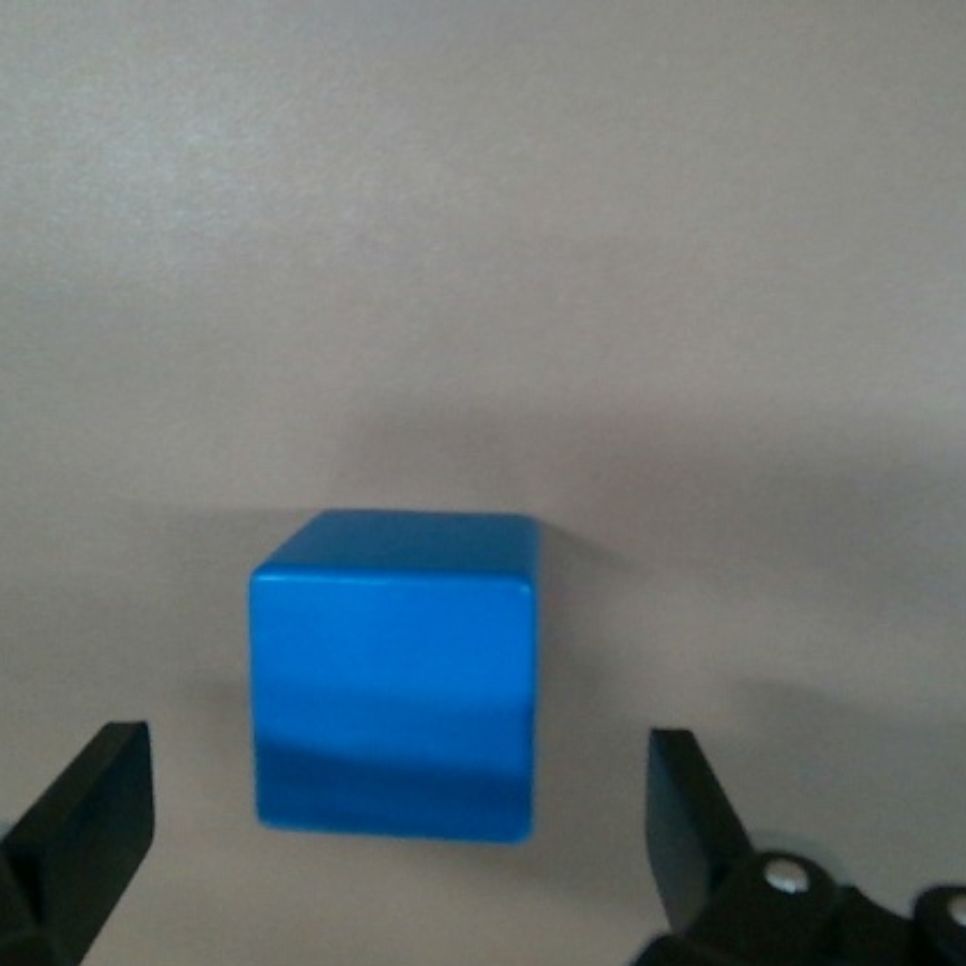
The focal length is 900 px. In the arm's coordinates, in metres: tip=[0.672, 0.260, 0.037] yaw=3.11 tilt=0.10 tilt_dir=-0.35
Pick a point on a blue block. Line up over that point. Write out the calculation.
Blue block: at (398, 671)
Going straight down, the gripper lands at: (409, 754)
Error right in the image ≈ 0.000 m
Error up in the image ≈ 0.021 m
Image right, in the arm's axes = (cos(yaw), sin(yaw)) = (cos(3.11), sin(3.11)) = (-1.000, 0.032)
Image up, in the arm's axes = (-sin(yaw), cos(yaw)) = (-0.032, -1.000)
Move = error right * image right + error up * image up = 0.000 * (-1.000, 0.032) + 0.021 * (-0.032, -1.000) = (-0.001, -0.021) m
Target = tip + move = (0.672, 0.260) + (-0.001, -0.021) = (0.671, 0.239) m
Length of the move = sqrt((-0.001)^2 + (-0.021)^2) = 0.021 m
Lined up to begin with (within 0.02 m)? 0.021 >= 0.02, so no
